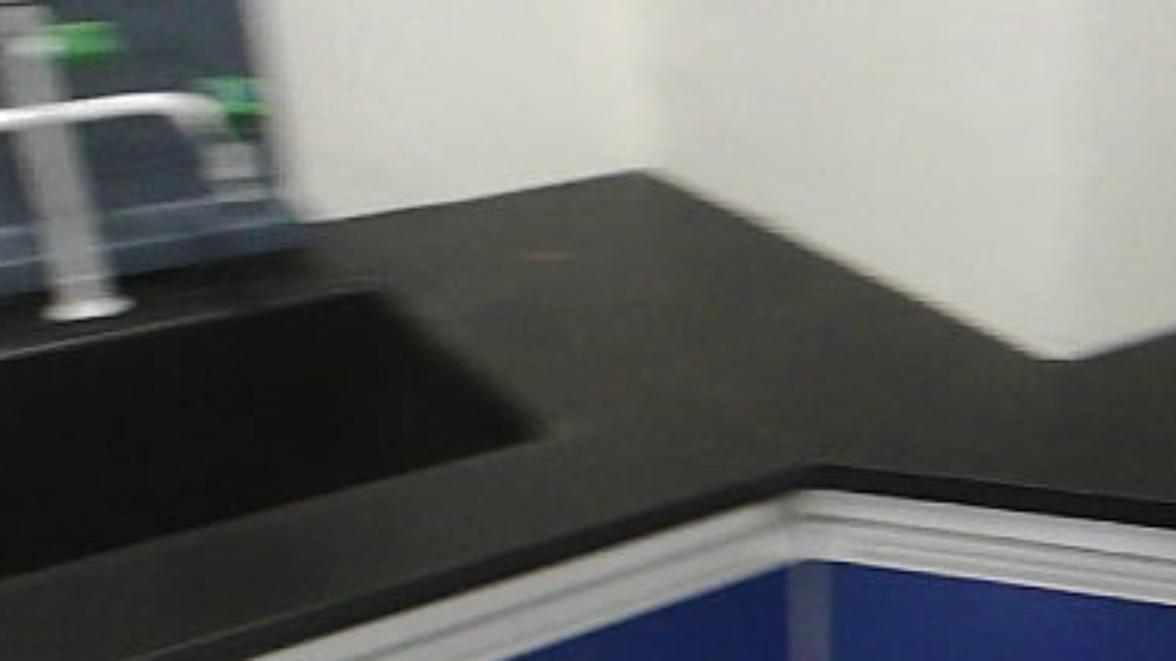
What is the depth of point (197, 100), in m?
1.58
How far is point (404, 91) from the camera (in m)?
1.70
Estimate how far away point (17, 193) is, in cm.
150.4
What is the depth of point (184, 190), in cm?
157.9
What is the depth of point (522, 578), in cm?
113.1
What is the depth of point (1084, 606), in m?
1.19
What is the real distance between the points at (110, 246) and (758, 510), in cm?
73.2
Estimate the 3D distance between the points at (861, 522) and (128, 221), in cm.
81.3
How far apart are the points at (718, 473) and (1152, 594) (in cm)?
35.0
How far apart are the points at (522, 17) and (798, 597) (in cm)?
84.9
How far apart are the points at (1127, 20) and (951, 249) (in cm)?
25.0
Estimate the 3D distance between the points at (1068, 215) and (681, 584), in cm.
47.7
